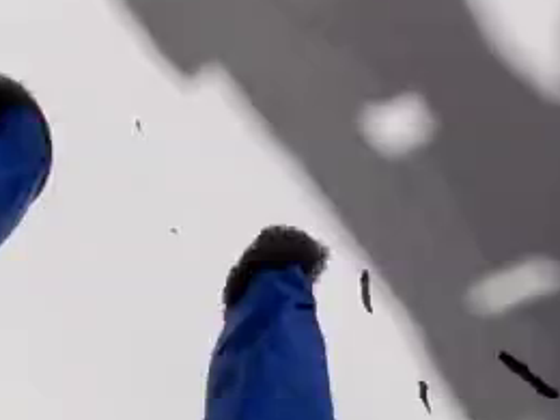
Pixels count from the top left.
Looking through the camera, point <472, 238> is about 22.6 centimetres away.
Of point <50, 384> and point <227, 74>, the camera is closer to point <227, 74>.
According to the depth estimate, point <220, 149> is 24.0 centimetres from the camera.
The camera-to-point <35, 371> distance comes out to 29.5 centimetres.
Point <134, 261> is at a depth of 26.3 centimetres.
